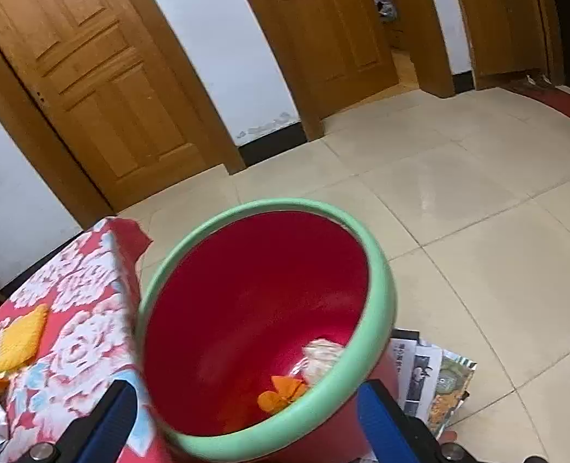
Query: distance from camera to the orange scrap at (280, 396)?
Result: 42.8 centimetres
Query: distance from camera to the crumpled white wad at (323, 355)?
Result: 42.5 centimetres
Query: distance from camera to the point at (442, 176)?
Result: 118.1 centimetres
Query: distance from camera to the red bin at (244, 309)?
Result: 41.0 centimetres
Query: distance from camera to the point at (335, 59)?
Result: 183.9 centimetres
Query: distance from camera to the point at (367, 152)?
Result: 147.8 centimetres
